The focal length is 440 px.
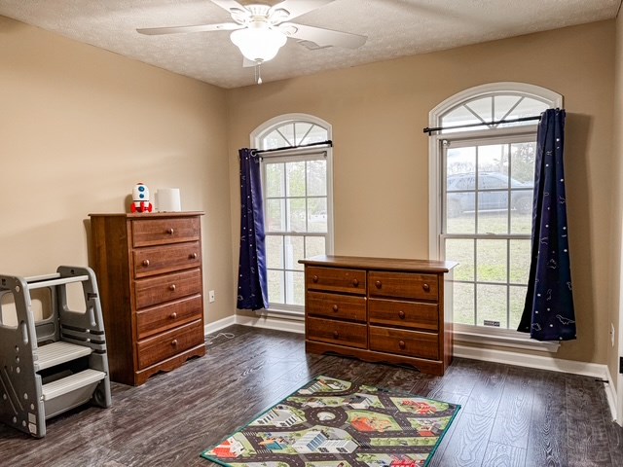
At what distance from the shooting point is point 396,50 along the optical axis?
363 centimetres

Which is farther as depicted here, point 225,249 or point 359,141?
point 225,249

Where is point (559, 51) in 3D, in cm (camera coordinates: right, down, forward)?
(184, -135, 322)

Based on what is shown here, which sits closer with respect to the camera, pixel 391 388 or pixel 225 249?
pixel 391 388

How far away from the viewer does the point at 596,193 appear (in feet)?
10.3

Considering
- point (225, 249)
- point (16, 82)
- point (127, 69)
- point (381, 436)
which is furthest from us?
point (225, 249)

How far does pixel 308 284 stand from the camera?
3863mm

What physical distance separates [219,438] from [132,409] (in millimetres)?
751

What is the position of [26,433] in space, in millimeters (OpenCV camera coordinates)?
(-1659, 1165, 2535)

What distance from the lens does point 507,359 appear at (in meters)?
3.51

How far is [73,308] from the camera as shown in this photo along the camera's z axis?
3.33 meters

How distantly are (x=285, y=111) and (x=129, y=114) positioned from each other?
149 centimetres

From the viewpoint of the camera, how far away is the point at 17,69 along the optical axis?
9.62 feet

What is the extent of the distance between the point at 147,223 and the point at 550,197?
9.74 feet

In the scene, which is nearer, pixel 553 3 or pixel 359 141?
pixel 553 3

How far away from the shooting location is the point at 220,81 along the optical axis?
4.45 metres

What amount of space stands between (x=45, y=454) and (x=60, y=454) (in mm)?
83

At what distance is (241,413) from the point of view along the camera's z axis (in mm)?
2766

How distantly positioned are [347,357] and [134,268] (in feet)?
6.11

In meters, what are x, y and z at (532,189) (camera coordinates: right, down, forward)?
(1.73, -0.35, 3.40)

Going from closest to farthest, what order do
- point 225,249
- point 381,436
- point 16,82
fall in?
point 381,436 < point 16,82 < point 225,249

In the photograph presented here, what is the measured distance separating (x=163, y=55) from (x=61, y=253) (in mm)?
1802

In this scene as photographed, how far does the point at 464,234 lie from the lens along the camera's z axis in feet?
12.1
